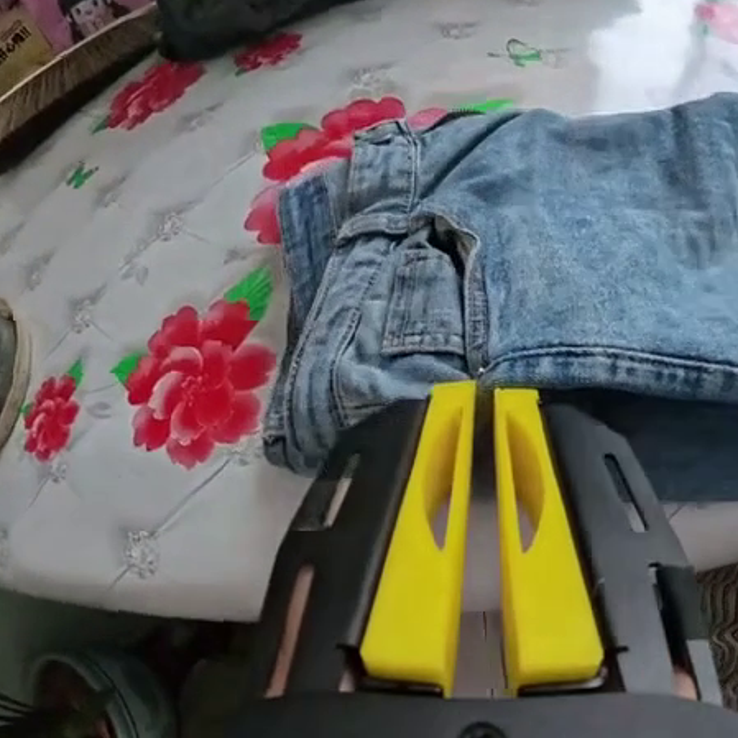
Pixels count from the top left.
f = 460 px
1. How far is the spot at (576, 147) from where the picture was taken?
33 cm.
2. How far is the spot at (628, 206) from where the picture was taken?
30 cm.
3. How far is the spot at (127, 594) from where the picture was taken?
35 cm.
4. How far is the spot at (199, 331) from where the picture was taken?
40 cm.
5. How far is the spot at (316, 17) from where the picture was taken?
54 cm.
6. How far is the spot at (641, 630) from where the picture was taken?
5 cm.
